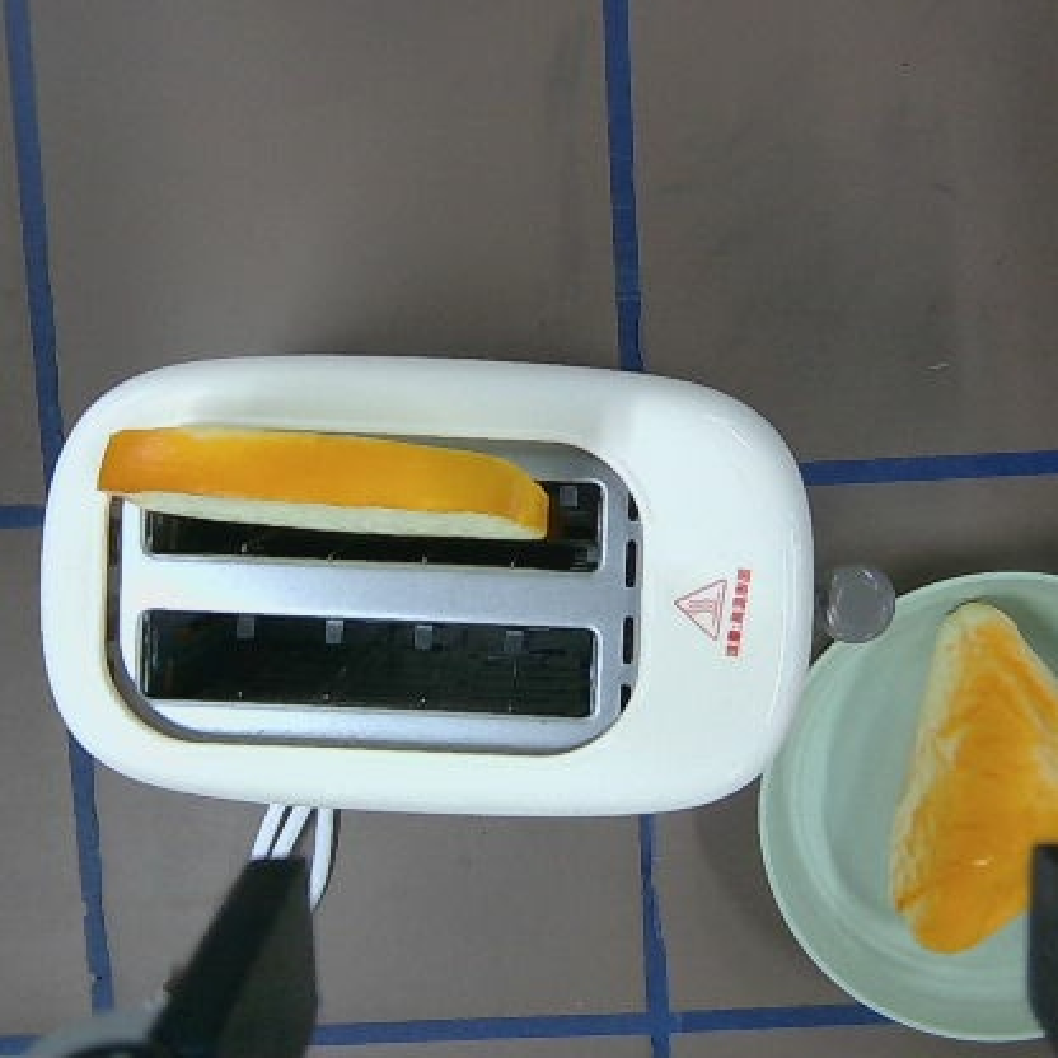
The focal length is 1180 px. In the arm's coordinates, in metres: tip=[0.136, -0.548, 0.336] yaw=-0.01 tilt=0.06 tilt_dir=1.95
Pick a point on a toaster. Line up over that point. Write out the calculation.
Toaster: pixel (710, 499)
Where the gripper would land: (634, 630)
Gap right in the picture ≈ 0.023 m
Gap up in the picture ≈ 0.037 m
Picture right, in the arm's axes = (cos(yaw), sin(yaw)) = (cos(-0.01), sin(-0.01)) = (1.000, -0.010)
Picture up, in the arm's axes = (-sin(yaw), cos(yaw)) = (0.010, 1.000)
Move = gap right × picture right + gap up × picture up = 0.023 × (1.000, -0.010) + 0.037 × (0.010, 1.000) = (0.023, 0.037) m
New position = tip + move = (0.136, -0.548) + (0.023, 0.037) = (0.159, -0.511) m
Length of the move = √(0.023² + 0.037²) = 0.044 m
Lined up to begin with (within 0.02 m)? 0.044 ≥ 0.02, so no
